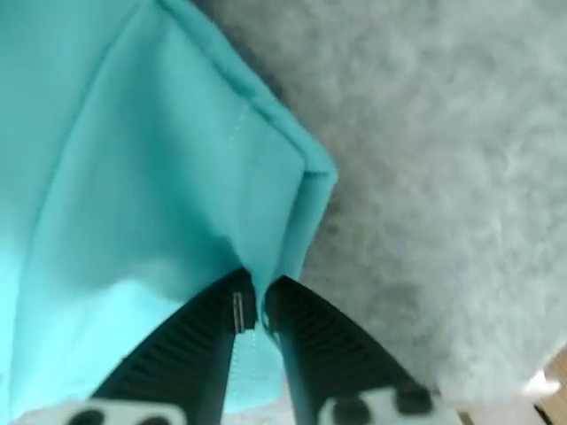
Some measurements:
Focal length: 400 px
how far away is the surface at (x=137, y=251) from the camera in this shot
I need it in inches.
The surface at (x=137, y=251) sits about 4.5 in away.
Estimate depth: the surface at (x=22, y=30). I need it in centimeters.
It's roughly 8.0 cm from the lens.
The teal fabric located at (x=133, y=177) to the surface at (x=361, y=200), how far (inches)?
2.6 in
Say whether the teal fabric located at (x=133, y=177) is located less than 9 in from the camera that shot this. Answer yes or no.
yes
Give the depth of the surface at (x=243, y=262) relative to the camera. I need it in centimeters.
That's 12.1 cm.
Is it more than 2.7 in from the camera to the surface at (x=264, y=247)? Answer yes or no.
yes
